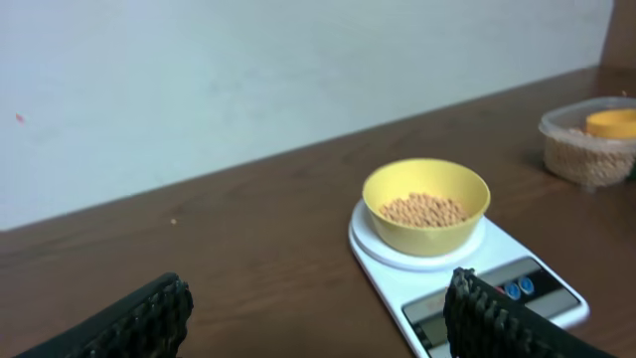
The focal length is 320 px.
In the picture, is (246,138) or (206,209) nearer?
(206,209)

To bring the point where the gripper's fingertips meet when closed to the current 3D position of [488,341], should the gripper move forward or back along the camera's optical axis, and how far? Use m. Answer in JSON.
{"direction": "back", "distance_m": 0.017}

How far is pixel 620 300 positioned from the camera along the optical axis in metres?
0.281

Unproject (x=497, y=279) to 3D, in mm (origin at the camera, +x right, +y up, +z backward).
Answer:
(160, -90, -290)

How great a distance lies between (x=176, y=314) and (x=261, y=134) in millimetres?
536

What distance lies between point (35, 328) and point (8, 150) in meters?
0.294

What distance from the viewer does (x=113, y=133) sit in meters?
0.517

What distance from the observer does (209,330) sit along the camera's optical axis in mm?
308

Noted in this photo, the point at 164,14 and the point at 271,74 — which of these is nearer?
the point at 164,14

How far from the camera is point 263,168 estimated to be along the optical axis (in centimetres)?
58.7

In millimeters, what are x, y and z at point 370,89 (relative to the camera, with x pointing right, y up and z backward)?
(100, 184, -653)

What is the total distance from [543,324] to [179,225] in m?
0.475

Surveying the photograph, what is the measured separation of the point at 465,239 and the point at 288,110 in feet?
1.357

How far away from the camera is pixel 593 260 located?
321 millimetres

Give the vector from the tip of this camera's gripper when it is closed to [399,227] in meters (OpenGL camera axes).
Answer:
(0.069, -0.007, -0.183)

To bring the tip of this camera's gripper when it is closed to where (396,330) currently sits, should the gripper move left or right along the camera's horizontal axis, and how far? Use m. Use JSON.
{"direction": "right", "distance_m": 0.068}

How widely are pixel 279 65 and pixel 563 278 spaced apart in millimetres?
498

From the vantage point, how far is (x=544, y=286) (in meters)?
0.280

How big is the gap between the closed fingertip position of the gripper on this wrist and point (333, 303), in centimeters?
23.9

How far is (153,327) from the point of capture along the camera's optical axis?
0.078 meters

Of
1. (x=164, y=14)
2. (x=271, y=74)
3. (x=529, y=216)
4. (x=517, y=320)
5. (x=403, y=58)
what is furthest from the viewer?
(x=403, y=58)

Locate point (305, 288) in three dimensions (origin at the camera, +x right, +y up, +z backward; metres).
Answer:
(-0.016, -0.114, -0.338)

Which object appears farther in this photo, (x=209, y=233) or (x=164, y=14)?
(x=164, y=14)

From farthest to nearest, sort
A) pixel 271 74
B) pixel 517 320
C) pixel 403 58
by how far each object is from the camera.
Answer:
pixel 403 58 > pixel 271 74 > pixel 517 320

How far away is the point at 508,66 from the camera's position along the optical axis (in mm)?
777

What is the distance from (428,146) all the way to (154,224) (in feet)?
1.538

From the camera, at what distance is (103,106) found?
0.496 meters
